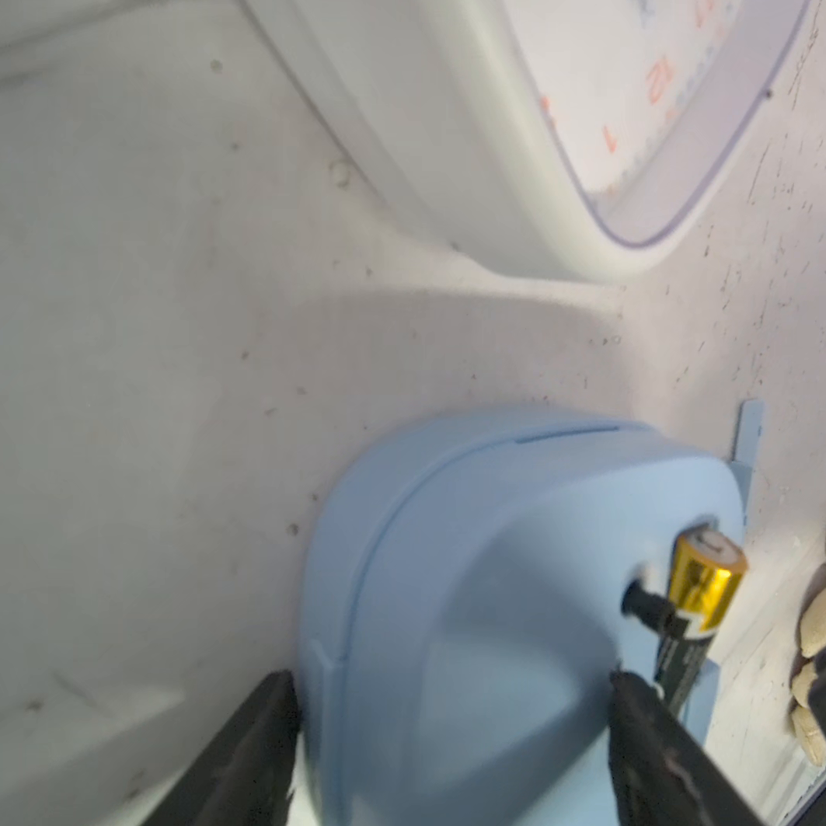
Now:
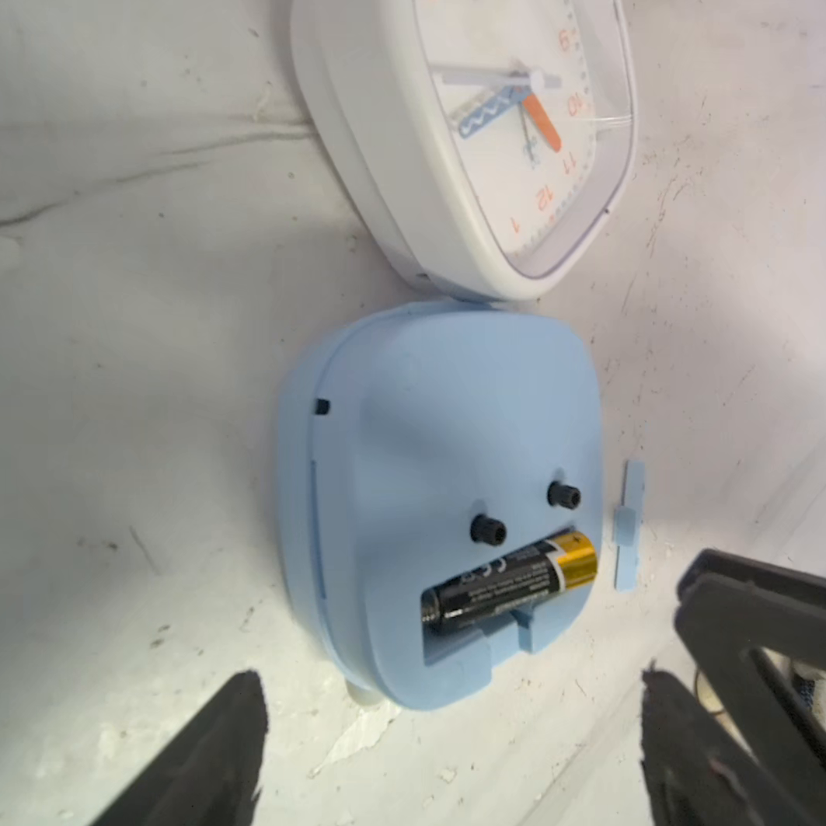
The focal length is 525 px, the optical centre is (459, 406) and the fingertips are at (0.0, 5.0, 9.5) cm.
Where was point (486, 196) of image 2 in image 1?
[564, 100]
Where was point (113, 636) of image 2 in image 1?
[65, 804]
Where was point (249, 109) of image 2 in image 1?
out of view
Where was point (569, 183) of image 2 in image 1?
[701, 44]
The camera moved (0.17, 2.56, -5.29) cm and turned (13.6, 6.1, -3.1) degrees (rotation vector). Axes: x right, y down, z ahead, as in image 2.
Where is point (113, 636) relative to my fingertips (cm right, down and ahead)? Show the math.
Match in image 1: (65, 804)
Lens distortion: small
Corrected for the turn = (65, 804) rotated by (-13.6, -6.1, 3.1) degrees = (-195, 1083)
Disparity in y = 1083 - 636 = 447 px
Pixels from centre = 1083 - 406 = 677 px
Depth = (focal length · move down - pixels from centre · move ahead) / disparity = (525 · 2.56 - 677 · (-5.29)) / 447 = (1344 - (-3581.33)) / 447 = 4925.33 / 447 = 11.0 cm
Right of the camera ≈ -7.3 cm
Down from the camera ≈ 4.5 cm
From the fingertips = (right, down, depth) - fingertips = (-7.3, 4.5, 11.0) - (0.0, 5.0, 9.5) = (-7.3, -0.5, 1.5) cm
Between the fingers? no
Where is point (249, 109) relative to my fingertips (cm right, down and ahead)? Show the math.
Match in image 1: out of view, so can't triangulate
Estimated depth ≈ 12.5 cm
Right of the camera ≈ -5.0 cm
Down from the camera ≈ -6.7 cm
From the fingertips = (right, down, depth) - fingertips = (-5.0, -6.7, 12.5) - (0.0, 5.0, 9.5) = (-5.0, -11.7, 3.0) cm
Between the fingers? no
